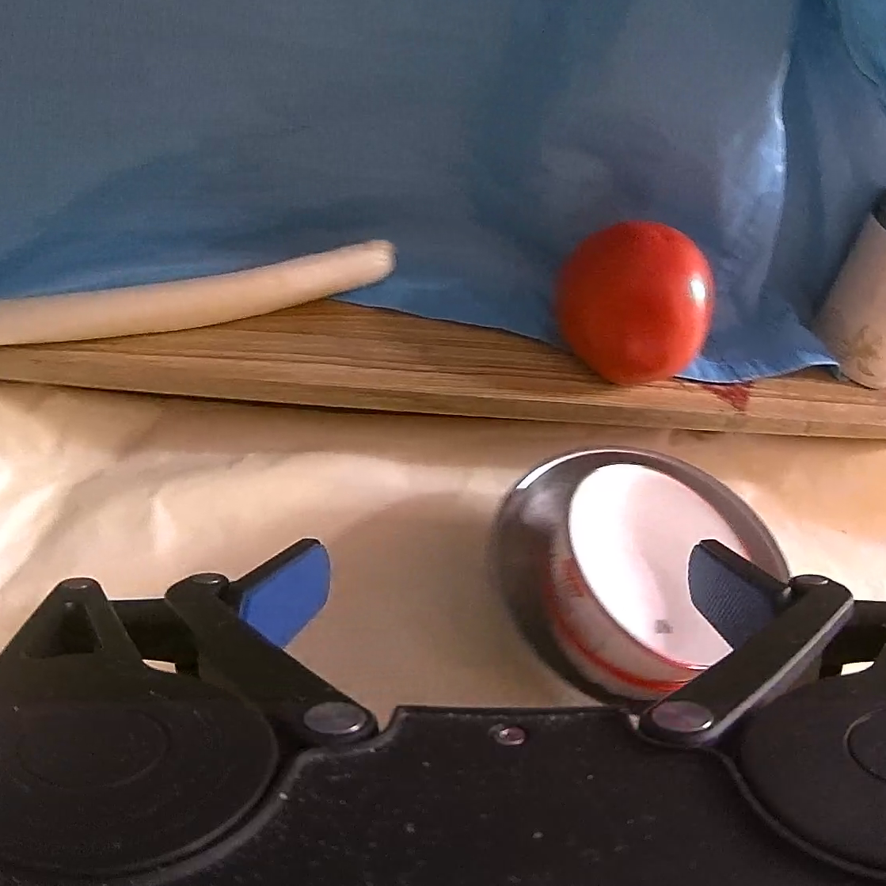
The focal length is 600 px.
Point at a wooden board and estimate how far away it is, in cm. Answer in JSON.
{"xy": [320, 354], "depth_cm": 24.0}
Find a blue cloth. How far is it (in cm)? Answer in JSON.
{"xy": [144, 71], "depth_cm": 17.6}
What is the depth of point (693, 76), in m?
0.21
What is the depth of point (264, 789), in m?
0.04
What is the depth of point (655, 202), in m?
0.26
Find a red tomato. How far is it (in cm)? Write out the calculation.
Pixel: (636, 286)
Endpoints: (635, 221), (635, 383)
Size in the image = 383 - 221 = 162 px
Actual size ≈ 7.0 cm
Depth = focal length · actual size / size in the image = 600 · 7.0 / 162 = 25.9 cm
